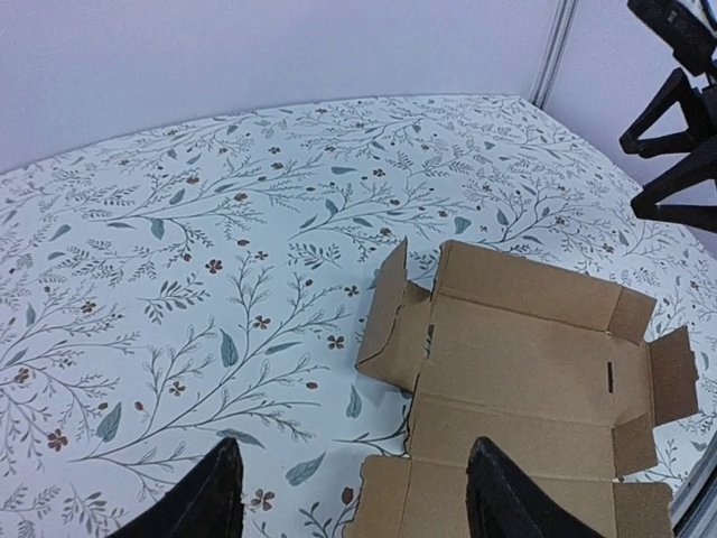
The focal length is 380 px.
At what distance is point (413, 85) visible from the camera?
0.66 metres

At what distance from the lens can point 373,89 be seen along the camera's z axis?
63.5 centimetres

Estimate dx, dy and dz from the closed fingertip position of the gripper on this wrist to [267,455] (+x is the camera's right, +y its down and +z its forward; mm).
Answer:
(-59, 76, 136)

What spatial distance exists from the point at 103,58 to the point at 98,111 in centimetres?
8.3

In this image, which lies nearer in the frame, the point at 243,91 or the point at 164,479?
the point at 164,479

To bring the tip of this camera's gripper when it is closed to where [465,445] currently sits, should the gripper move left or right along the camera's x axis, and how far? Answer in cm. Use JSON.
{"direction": "right", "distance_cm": 7.8}

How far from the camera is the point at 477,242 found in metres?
0.40

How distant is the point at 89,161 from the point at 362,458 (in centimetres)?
51.9

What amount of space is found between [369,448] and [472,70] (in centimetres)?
71.7

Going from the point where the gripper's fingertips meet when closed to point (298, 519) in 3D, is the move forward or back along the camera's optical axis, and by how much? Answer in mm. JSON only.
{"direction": "forward", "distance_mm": 108}

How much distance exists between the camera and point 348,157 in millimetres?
486

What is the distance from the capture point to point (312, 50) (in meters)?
0.54

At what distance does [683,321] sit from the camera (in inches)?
13.52

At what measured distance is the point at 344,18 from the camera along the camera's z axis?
1.707 feet

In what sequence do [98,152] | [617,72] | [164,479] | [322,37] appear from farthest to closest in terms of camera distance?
[617,72] → [322,37] → [98,152] → [164,479]

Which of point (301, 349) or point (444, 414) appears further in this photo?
point (301, 349)

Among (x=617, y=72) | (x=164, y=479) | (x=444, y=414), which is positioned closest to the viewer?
(x=164, y=479)

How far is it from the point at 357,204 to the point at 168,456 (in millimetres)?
311

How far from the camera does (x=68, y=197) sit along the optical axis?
1.276 ft

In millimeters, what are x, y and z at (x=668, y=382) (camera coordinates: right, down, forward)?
(283, 108, 254)

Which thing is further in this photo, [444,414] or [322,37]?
[322,37]

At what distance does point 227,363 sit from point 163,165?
1.012ft

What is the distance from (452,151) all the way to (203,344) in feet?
1.40

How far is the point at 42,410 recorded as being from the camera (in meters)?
0.21

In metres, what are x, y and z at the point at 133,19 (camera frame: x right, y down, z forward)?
(-0.303, -0.333, 0.389)

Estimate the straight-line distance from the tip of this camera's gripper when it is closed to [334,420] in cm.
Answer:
17.0

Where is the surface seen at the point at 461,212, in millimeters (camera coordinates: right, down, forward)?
(123, -59, 430)
